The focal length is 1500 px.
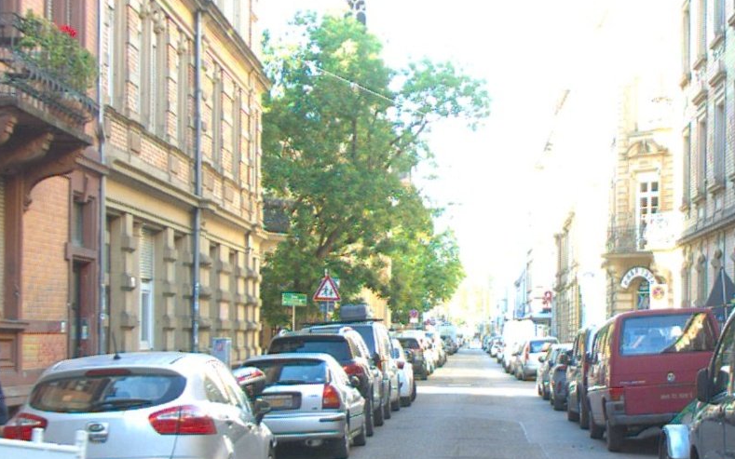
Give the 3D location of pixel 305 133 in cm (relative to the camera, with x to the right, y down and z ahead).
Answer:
(-222, -324, 5417)

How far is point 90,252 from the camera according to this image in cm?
2409

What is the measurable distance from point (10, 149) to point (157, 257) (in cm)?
1150

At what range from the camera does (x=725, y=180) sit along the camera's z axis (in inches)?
1368

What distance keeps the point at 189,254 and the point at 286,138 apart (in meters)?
21.8

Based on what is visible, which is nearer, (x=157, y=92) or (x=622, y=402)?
(x=622, y=402)

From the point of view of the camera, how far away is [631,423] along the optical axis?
21.7 meters

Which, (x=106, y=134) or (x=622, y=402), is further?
(x=106, y=134)

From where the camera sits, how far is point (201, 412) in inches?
427

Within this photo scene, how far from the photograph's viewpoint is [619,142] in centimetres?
5890

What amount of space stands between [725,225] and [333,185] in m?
21.1

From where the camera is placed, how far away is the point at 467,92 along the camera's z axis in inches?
2153

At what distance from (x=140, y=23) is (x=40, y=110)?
22.8 feet

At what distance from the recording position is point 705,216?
3777 centimetres

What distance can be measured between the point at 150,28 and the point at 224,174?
24.3 feet

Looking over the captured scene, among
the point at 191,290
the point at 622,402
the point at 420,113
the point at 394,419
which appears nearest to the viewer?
the point at 622,402

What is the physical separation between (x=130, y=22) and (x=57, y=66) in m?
8.86

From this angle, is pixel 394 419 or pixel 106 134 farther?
pixel 394 419

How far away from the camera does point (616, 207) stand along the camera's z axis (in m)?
59.9

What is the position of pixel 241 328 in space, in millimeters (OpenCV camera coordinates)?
(-3241, 2438, 38982)

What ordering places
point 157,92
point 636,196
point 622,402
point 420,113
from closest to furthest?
1. point 622,402
2. point 157,92
3. point 420,113
4. point 636,196

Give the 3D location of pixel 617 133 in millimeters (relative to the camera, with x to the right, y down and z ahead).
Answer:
(9992, -3657, 60118)

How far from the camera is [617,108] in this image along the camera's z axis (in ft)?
198
